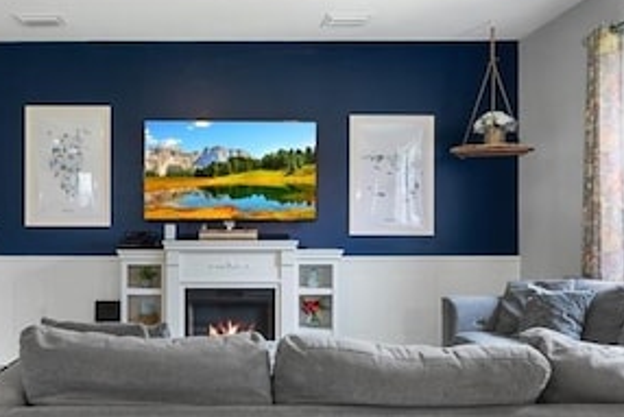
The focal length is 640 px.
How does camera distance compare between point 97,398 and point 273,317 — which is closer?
point 97,398

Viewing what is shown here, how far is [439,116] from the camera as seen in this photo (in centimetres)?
569

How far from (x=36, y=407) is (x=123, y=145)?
3.88m

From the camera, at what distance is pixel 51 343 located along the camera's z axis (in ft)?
5.45

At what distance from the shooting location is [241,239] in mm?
5076

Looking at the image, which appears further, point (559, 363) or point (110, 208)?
point (110, 208)

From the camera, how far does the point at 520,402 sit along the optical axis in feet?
5.91

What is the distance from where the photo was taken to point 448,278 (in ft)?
18.6

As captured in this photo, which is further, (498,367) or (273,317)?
(273,317)

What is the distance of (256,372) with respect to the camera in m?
1.73

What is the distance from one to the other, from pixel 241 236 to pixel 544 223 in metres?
2.38

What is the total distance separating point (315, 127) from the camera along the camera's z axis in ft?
18.0

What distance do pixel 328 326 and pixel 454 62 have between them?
2.48 m

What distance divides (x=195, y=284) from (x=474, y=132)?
8.70 ft

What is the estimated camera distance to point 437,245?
568cm

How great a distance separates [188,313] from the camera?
495cm

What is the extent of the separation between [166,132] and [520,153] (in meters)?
2.79

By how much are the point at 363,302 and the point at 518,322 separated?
1670 millimetres

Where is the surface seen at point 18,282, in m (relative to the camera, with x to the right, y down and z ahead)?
(-2.46, 0.62, 5.07)

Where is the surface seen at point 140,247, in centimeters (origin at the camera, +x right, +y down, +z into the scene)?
(-139, 32, 501)

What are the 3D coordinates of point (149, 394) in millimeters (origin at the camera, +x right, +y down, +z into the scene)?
(-439, 498, 1667)
